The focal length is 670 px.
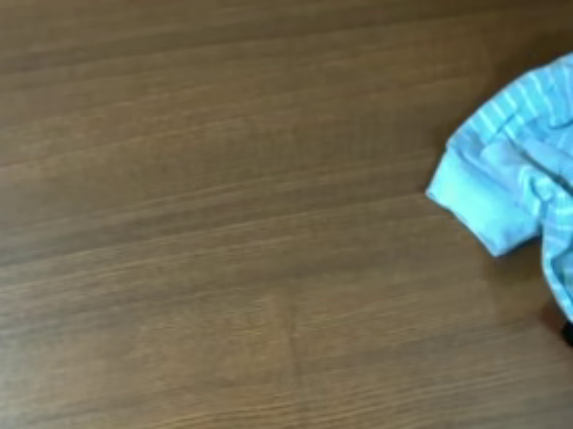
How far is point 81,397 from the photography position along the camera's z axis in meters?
0.398

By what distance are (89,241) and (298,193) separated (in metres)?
0.137

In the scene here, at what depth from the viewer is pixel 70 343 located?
405 millimetres

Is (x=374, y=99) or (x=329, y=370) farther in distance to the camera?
(x=374, y=99)

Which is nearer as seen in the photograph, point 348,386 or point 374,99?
point 348,386

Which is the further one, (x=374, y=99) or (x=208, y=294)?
(x=374, y=99)

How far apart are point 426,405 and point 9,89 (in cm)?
33.9

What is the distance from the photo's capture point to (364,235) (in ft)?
1.392

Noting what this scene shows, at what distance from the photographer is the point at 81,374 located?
401mm

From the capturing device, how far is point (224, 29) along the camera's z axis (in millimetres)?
455

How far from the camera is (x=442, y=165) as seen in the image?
0.427m

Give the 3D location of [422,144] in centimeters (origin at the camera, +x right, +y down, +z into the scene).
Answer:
(8.7, -4.5, 43.8)

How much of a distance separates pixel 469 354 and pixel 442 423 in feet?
0.147

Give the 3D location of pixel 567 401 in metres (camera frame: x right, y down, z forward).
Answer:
(0.168, 0.112, 0.404)

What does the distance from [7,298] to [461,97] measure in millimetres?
321

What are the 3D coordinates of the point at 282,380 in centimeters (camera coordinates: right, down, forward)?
(-0.3, 10.1, 40.3)

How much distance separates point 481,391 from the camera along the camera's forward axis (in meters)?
0.404

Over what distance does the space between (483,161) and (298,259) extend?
0.425 feet

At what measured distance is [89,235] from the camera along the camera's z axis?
1.382ft

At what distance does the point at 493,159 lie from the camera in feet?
1.360

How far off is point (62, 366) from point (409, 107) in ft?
0.906
